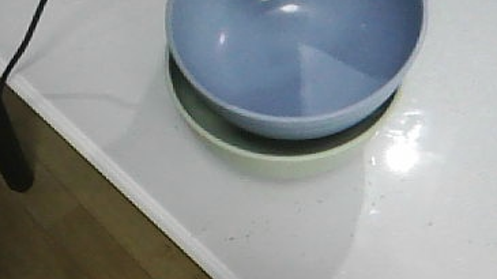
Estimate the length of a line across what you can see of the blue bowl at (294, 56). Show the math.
Physical size ≈ 13.4 cm
Edge pixels: (171, 50), (423, 7)
Apparent size = sqrt((423 - 171)^2 + (50 - 7)^2) = 256 px
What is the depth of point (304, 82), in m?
0.408
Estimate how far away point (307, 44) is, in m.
0.412
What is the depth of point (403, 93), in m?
0.436
